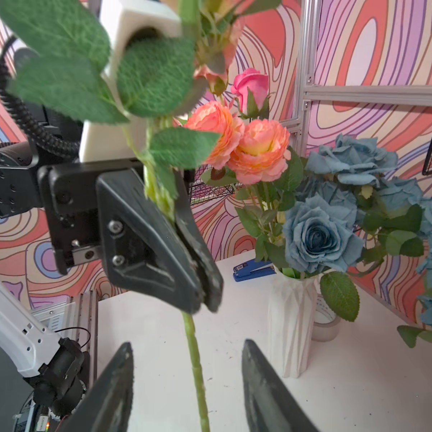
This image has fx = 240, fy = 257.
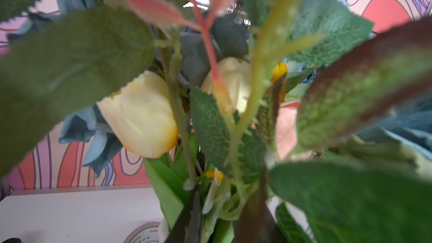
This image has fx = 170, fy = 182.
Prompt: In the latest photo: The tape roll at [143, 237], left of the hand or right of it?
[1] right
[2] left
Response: [2] left

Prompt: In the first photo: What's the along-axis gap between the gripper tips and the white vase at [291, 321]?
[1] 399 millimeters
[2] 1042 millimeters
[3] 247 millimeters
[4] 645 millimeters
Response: [3] 247 millimeters

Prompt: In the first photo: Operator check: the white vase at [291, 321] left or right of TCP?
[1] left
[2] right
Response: [2] right

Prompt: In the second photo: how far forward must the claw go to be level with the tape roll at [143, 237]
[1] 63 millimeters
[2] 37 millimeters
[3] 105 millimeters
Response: [3] 105 millimeters

